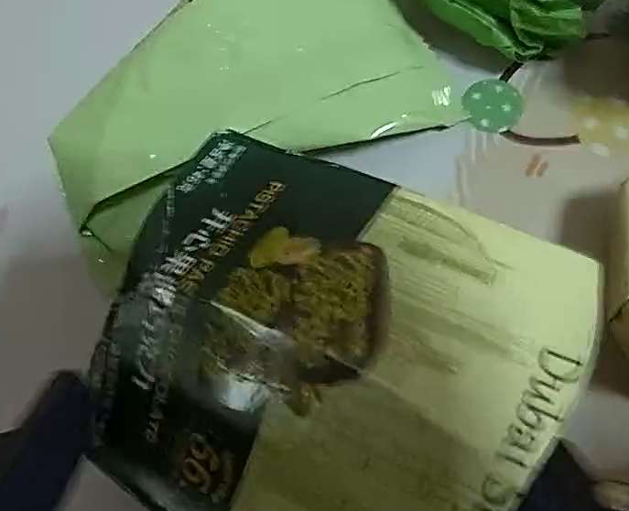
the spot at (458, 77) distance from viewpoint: 15.1 cm
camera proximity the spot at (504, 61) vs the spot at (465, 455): The spot at (465, 455)
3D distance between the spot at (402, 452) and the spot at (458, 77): 10.8 cm
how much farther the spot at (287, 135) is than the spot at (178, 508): 4.0 cm
